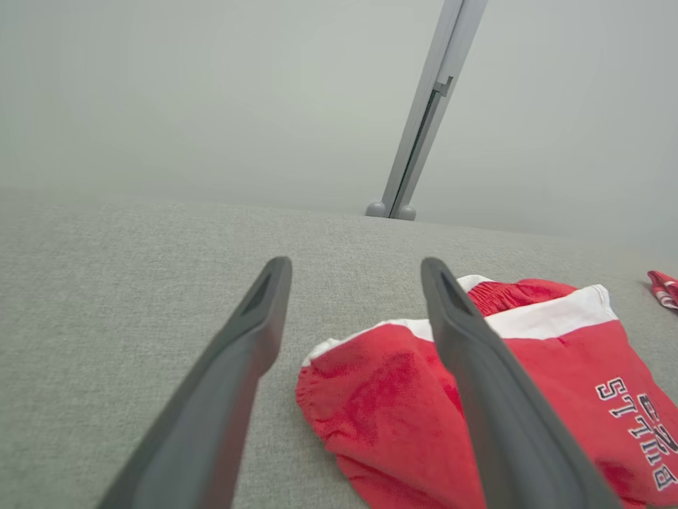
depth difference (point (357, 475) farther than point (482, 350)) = 9 cm
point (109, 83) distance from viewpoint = 54 cm
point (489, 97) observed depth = 61 cm
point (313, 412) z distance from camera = 17 cm
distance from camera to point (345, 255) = 32 cm
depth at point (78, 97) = 54 cm
